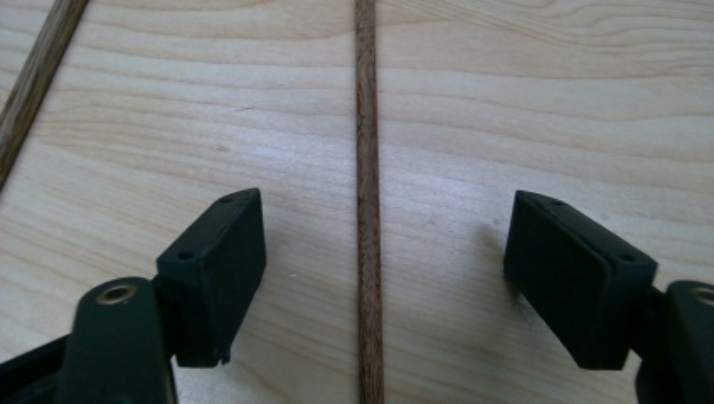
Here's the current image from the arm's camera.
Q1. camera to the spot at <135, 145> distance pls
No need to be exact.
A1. approximately 0.12 m

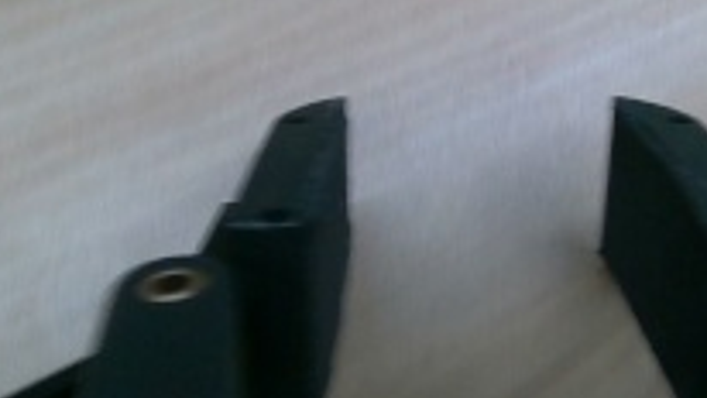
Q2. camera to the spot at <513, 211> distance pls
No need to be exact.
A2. approximately 0.12 m

